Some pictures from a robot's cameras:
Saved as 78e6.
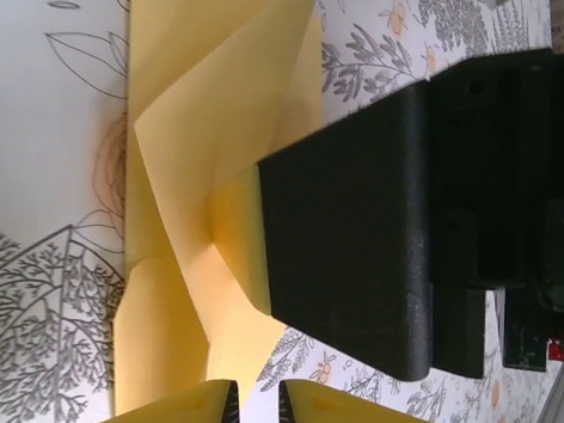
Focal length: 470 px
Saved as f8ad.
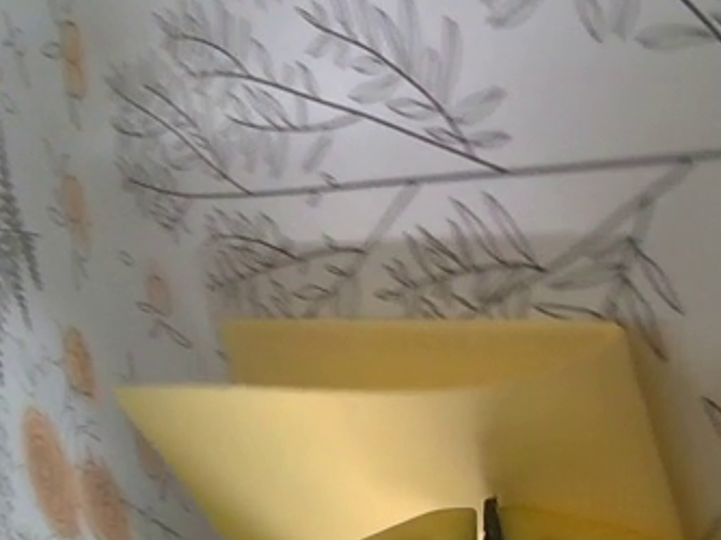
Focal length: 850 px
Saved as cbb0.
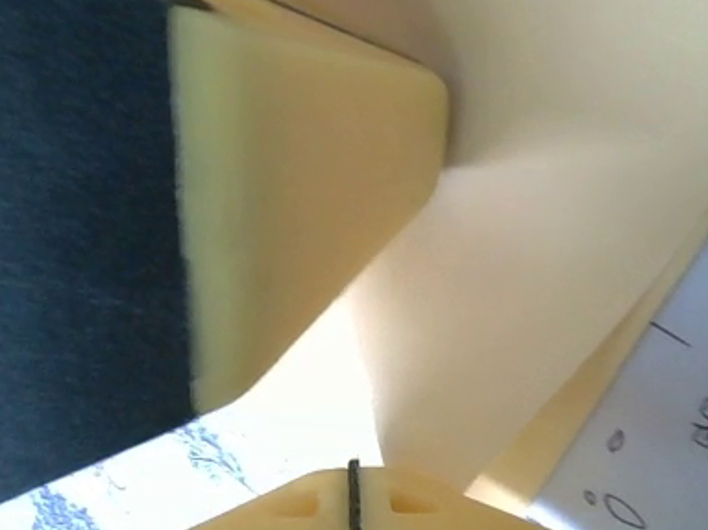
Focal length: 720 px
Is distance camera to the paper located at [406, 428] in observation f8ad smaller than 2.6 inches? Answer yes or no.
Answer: no
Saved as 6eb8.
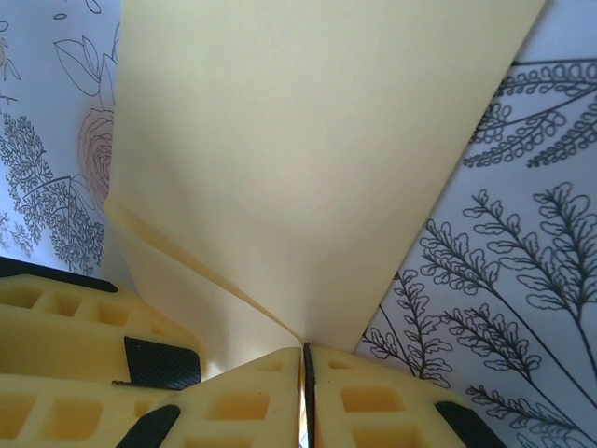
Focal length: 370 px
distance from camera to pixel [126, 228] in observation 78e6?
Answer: 4.8 inches
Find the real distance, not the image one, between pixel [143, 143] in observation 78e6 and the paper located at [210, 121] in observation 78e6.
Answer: 1.0 inches
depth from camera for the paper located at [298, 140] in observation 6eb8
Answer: 3.1 inches
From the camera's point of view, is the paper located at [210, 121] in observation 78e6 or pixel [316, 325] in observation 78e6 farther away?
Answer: the paper located at [210, 121] in observation 78e6
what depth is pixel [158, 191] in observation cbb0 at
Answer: 2.1 inches
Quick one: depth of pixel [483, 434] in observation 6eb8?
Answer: 2.1 inches
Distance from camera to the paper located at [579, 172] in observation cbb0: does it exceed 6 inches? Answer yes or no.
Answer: no
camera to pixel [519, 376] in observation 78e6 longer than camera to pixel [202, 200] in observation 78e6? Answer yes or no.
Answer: yes
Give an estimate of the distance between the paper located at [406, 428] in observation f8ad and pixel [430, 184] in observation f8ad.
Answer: 1.2 inches
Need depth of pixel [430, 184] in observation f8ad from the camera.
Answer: 4.2 inches
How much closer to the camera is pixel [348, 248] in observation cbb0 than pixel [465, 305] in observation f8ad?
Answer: 1.4 inches
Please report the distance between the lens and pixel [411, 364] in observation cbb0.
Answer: 4.1 inches
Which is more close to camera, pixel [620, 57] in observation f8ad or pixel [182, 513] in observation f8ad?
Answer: pixel [620, 57] in observation f8ad
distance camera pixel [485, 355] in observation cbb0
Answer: 3.7 inches
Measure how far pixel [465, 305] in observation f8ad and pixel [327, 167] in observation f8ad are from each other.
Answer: 1.2 inches
